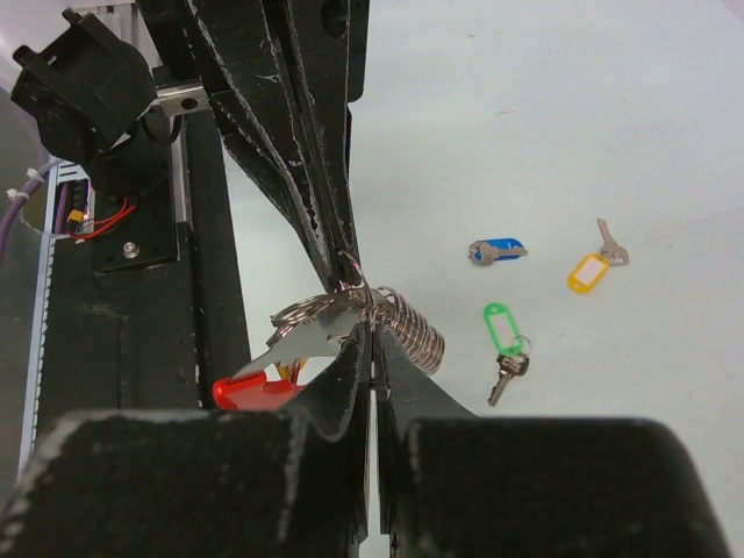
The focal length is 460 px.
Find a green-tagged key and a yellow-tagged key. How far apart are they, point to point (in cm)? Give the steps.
Green-tagged key: pixel (507, 337), depth ≈ 38.0 cm
Yellow-tagged key: pixel (593, 267), depth ≈ 41.2 cm
Offset across the image ≈ 10.6 cm
Depth offset = 41.2 - 38.0 = 3.2 cm
Distance = √(offset across the image² + depth offset²) = √(10.6² + 3.2²) = 11.1 cm
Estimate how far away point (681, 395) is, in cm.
36.0
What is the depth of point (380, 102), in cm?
51.0
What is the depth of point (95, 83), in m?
0.324
